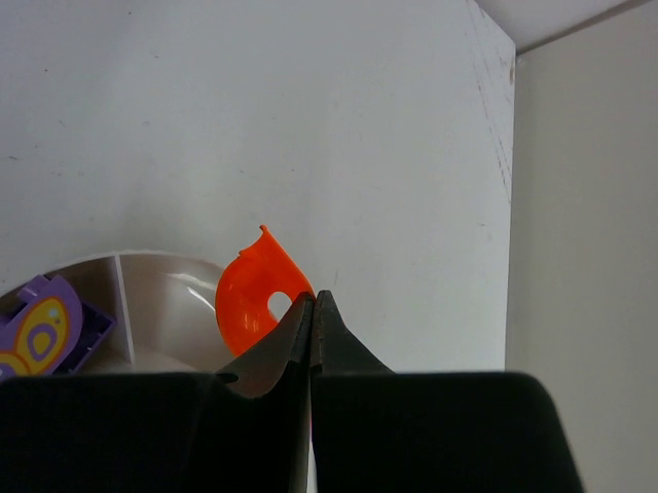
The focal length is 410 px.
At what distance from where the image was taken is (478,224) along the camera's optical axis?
0.473 m

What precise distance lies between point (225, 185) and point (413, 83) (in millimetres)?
248

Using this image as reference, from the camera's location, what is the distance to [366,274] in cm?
35.6

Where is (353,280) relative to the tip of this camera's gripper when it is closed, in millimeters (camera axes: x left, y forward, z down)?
(-24, 196, 7)

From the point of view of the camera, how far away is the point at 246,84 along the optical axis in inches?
11.65

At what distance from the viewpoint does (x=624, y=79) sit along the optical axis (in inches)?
19.02

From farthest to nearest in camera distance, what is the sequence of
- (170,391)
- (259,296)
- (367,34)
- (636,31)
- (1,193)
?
1. (636,31)
2. (367,34)
3. (1,193)
4. (259,296)
5. (170,391)

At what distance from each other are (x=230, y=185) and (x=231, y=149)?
0.026m

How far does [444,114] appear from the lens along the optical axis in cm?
45.0

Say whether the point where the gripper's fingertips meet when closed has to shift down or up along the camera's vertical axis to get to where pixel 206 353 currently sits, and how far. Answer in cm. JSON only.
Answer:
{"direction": "down", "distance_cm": 4.7}

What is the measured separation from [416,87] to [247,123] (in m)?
0.214

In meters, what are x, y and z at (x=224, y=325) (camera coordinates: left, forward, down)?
(0.041, 0.158, 0.029)

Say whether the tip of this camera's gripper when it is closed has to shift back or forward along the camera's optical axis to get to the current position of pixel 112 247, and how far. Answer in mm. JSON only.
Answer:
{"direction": "forward", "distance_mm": 85}

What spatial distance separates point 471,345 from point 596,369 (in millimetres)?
137

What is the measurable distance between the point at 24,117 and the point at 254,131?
0.449 feet

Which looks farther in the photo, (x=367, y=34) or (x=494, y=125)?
(x=494, y=125)

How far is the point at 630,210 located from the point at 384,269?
0.302 metres

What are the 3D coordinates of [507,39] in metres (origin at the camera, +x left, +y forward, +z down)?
(-0.248, 0.566, -0.296)

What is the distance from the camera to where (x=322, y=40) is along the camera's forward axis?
1.136 feet

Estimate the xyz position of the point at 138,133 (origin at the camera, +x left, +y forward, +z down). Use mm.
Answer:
(118, 247, -72)

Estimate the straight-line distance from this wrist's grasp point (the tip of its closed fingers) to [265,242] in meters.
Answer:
0.030

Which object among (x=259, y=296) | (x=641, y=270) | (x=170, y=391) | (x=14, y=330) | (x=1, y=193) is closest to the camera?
(x=170, y=391)

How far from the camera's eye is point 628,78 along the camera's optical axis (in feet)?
1.573

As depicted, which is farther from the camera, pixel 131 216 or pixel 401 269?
pixel 401 269

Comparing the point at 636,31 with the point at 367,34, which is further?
the point at 636,31

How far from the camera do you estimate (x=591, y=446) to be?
425mm

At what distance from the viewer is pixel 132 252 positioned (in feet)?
0.748
